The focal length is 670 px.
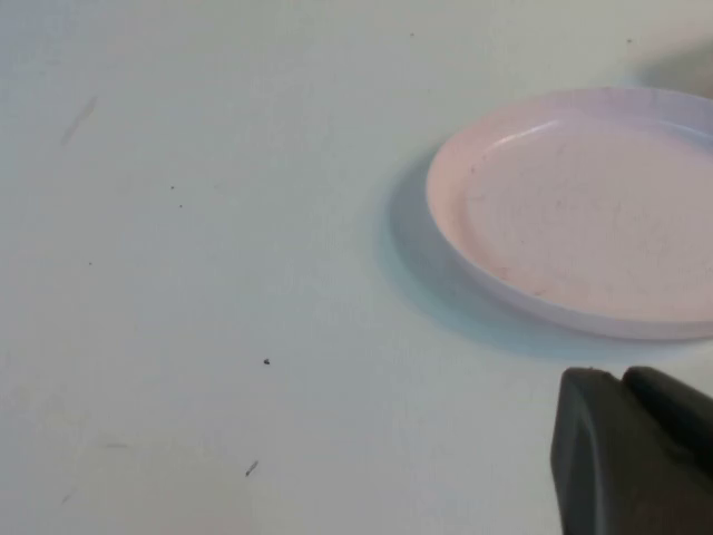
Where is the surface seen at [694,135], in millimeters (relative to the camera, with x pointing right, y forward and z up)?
(181, 360, 75)

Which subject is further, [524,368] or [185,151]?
[185,151]

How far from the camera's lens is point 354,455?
0.254 metres

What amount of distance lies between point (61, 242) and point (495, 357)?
0.251m

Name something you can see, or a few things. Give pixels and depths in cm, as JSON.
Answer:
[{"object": "pink plate", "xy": [579, 223], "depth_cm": 32.6}]

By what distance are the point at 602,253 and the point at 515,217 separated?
47mm

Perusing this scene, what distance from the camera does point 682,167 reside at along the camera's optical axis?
1.131 ft

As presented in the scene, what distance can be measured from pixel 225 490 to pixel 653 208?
23.4cm

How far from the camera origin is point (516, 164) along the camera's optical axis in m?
0.368

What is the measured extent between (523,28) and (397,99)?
0.412 ft

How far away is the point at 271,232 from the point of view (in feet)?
1.186

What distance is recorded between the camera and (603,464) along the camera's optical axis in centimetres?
8.0

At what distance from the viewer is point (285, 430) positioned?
0.267 metres

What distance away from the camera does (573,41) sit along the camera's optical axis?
0.469 m

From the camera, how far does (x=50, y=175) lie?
0.437 m

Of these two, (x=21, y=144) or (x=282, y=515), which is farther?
(x=21, y=144)

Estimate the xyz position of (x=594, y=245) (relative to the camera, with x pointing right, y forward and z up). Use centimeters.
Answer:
(11.2, 31.4, 1.4)

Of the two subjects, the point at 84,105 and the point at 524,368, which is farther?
the point at 84,105
